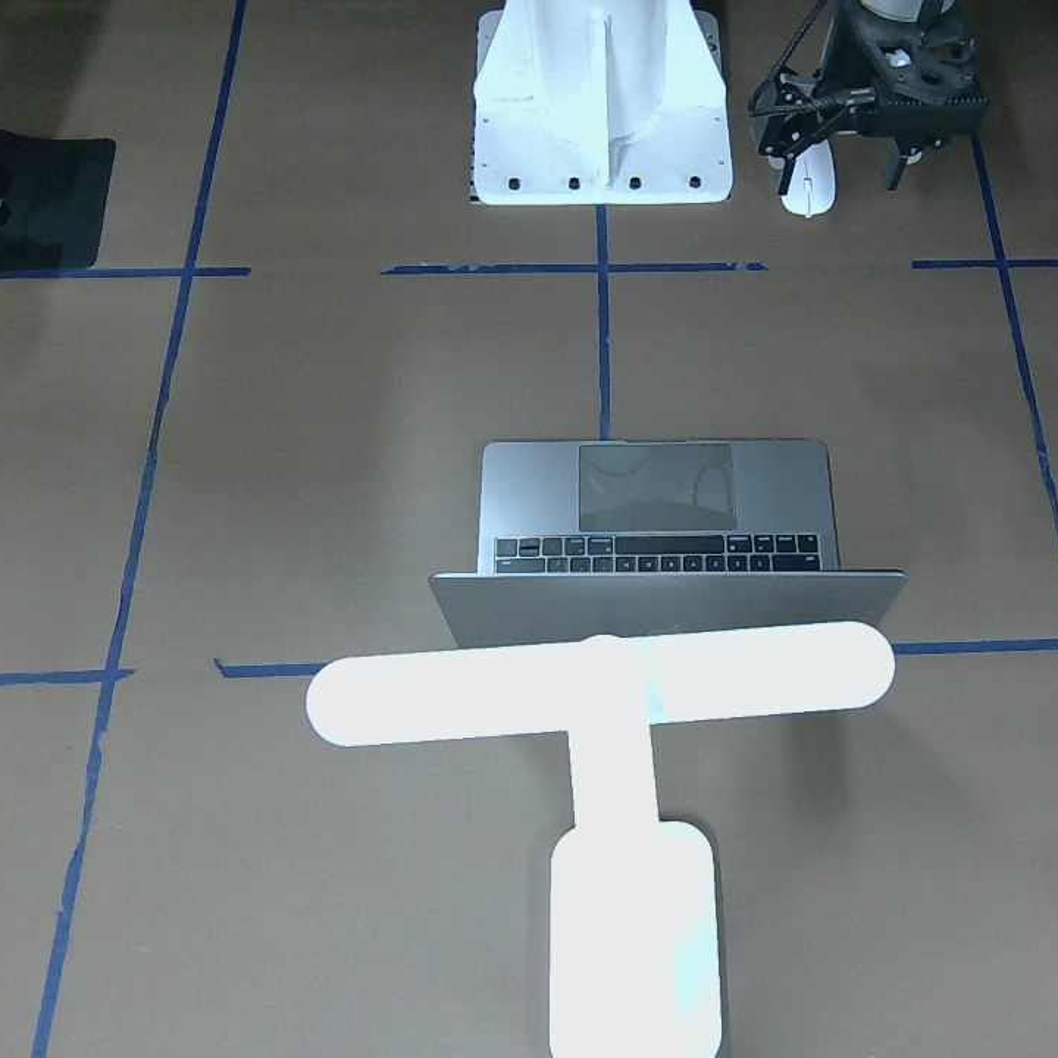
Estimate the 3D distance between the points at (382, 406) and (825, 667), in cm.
58.6
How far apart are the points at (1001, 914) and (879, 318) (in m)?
0.55
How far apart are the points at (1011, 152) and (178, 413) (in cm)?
87.6
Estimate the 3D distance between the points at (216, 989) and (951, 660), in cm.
61.3
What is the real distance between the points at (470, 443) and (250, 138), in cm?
43.5
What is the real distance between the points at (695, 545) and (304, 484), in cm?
34.6
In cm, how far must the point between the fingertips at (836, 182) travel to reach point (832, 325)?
19.6
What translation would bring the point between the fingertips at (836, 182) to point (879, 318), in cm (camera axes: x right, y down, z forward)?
7.0, 6.7, 18.5
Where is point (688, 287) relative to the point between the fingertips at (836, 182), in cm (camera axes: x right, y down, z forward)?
-11.5, 3.4, 19.5
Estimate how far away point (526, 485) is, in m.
0.89
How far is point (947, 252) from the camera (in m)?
1.02
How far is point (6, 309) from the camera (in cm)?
95.6
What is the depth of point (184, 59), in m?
1.08
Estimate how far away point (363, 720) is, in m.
0.47
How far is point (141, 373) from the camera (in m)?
0.92
